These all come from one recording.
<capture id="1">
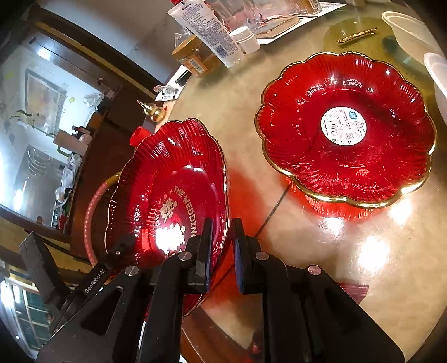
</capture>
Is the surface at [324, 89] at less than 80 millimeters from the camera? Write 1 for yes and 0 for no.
0
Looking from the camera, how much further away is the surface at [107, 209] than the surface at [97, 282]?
722 millimeters
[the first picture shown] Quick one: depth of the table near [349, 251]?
105 millimeters
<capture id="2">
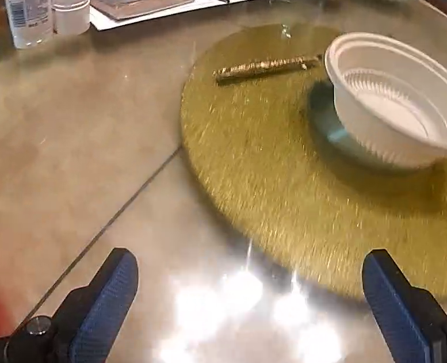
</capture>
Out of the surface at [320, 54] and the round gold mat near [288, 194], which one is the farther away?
the surface at [320, 54]
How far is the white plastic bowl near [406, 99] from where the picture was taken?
297 millimeters
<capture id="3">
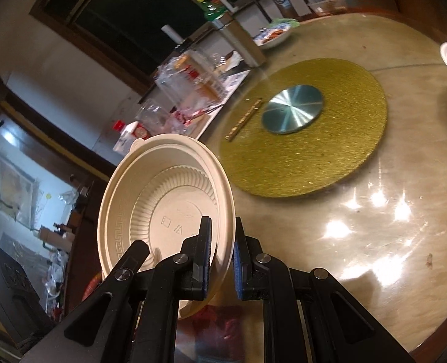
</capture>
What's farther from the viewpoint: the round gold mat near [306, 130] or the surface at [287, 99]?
the surface at [287, 99]
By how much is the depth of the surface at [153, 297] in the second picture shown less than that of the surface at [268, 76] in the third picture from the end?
33 millimeters
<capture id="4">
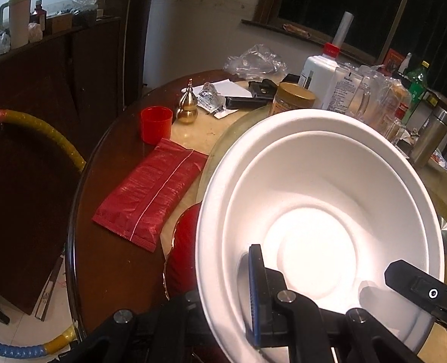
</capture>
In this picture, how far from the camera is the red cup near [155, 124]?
339 millimeters
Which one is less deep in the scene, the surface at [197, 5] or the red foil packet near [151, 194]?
the red foil packet near [151, 194]
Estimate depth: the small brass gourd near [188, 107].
399 millimeters
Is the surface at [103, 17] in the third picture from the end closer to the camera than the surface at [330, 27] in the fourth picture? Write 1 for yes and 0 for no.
1
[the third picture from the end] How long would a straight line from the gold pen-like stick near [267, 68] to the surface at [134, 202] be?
167 millimeters
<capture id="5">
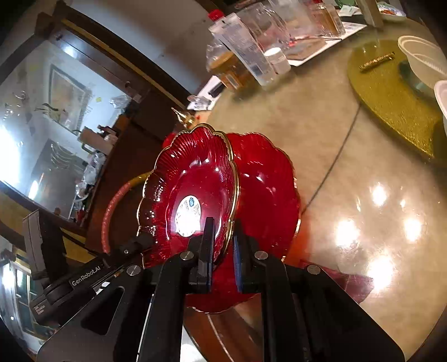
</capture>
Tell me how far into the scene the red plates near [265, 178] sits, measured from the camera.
154 millimeters
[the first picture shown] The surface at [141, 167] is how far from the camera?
204 millimeters
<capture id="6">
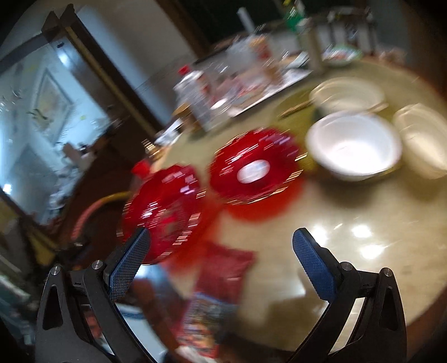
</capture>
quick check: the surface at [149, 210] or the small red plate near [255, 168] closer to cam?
the small red plate near [255, 168]
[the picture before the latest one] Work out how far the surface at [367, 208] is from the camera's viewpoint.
131 millimeters
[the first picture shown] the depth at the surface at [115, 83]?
1027 millimeters
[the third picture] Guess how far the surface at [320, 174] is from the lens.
207 millimeters
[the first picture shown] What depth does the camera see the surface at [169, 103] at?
415 millimeters
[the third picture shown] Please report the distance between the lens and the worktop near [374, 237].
145 millimeters
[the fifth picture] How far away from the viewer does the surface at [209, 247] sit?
88 millimeters
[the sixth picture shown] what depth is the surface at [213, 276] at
202 millimeters
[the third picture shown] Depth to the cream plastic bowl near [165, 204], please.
179 millimeters
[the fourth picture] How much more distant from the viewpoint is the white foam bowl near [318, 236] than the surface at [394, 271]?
34 millimeters
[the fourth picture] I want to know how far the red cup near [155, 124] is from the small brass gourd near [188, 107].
85 millimeters
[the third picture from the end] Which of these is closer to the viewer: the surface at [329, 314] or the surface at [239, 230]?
the surface at [329, 314]
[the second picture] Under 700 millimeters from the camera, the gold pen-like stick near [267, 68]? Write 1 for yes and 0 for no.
1
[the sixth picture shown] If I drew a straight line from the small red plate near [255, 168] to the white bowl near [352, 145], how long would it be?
166 millimeters
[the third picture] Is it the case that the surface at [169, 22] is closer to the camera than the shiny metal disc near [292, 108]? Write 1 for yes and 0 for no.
0
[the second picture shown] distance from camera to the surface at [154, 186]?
244 millimeters
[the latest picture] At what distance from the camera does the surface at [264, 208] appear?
259 millimeters
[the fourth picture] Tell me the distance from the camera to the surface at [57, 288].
747 millimeters
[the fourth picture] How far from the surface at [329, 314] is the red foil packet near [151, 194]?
237 millimeters
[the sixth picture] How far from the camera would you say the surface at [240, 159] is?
299 millimeters
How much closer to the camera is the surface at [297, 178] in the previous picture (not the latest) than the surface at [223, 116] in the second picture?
62 millimeters
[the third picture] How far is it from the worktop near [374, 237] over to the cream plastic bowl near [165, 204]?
221 millimeters
